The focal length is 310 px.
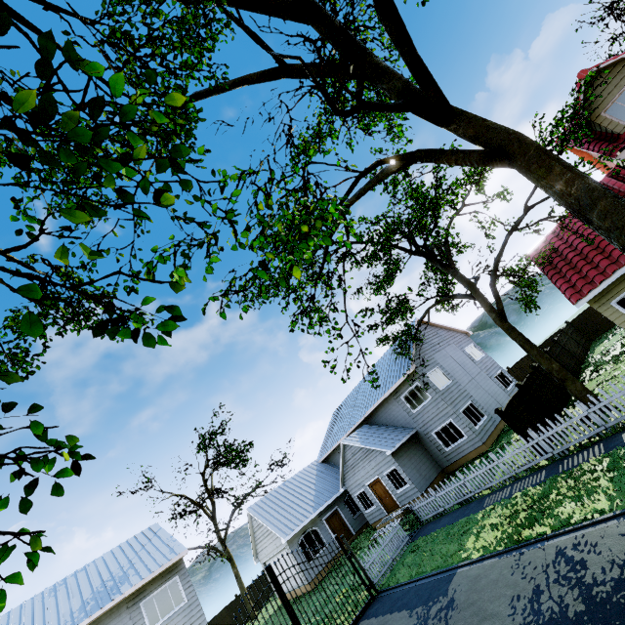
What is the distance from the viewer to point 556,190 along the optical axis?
765 centimetres

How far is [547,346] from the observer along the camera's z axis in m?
26.5

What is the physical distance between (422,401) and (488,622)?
48.4 ft

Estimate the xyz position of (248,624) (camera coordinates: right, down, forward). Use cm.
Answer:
(-538, 2624, 2628)

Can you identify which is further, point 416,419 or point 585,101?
point 416,419

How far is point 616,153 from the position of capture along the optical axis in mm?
11586

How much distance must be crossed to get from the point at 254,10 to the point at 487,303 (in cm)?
1421

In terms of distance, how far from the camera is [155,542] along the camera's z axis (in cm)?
2025

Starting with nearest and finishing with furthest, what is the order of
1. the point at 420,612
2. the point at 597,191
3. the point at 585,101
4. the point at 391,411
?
the point at 597,191
the point at 420,612
the point at 585,101
the point at 391,411

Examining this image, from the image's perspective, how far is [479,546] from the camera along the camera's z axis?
10086 mm

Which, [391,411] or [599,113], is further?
[391,411]

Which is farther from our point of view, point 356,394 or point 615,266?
point 356,394

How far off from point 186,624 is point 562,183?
82.7ft

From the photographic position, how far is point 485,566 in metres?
9.02

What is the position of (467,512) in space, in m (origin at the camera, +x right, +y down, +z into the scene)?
(6.51, 8.40, 13.15)

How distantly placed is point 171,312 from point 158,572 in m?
22.0

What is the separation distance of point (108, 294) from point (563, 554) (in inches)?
523

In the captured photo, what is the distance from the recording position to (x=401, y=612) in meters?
10.2

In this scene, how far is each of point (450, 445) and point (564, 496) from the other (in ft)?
40.1

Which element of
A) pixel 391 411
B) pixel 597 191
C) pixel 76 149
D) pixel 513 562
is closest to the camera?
pixel 76 149

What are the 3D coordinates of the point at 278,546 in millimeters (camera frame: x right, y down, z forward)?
(-2416, 16770, 22406)

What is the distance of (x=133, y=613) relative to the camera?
16156mm

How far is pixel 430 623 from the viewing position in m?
8.56
